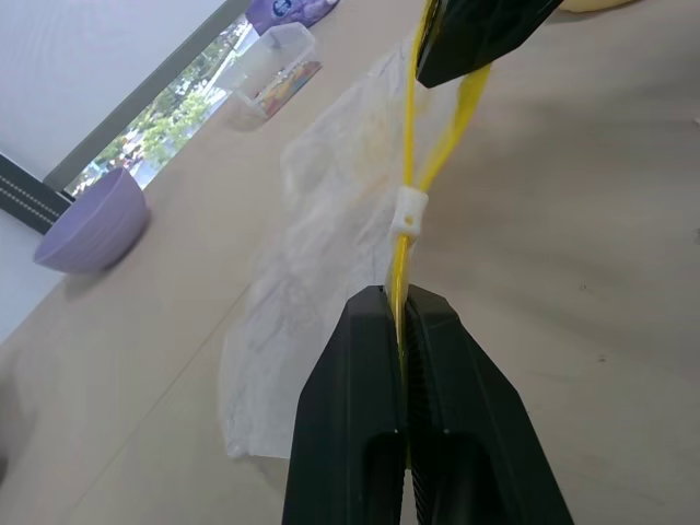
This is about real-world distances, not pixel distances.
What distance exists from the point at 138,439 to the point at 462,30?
239 millimetres

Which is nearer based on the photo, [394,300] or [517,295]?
[394,300]

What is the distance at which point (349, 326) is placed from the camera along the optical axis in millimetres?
75

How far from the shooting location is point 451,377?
0.06 meters

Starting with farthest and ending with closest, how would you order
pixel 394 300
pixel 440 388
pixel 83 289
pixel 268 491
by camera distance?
pixel 83 289
pixel 268 491
pixel 394 300
pixel 440 388

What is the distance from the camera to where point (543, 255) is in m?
0.15

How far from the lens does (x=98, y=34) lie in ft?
2.20

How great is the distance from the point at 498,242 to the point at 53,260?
1.444 ft

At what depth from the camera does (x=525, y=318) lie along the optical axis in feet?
0.46

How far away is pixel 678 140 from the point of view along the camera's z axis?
14.8 centimetres

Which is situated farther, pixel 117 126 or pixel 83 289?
pixel 117 126

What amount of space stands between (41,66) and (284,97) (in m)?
0.47

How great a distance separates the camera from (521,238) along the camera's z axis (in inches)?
6.32

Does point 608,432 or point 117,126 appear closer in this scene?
point 608,432

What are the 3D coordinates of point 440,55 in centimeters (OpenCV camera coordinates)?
(2.4, -5.6, 11.5)

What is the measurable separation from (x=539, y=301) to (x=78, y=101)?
781 millimetres

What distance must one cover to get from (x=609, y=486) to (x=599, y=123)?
13.4cm

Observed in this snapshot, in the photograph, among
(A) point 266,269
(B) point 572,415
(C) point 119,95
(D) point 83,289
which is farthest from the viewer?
(C) point 119,95

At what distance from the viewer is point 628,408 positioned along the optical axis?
11.0cm

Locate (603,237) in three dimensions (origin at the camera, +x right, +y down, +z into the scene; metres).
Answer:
(0.084, -0.009, 0.143)

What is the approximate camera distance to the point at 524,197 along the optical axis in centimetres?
17.0

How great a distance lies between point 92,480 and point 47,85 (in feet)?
2.17

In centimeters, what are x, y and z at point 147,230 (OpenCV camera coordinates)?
(-21.1, -3.6, 44.9)
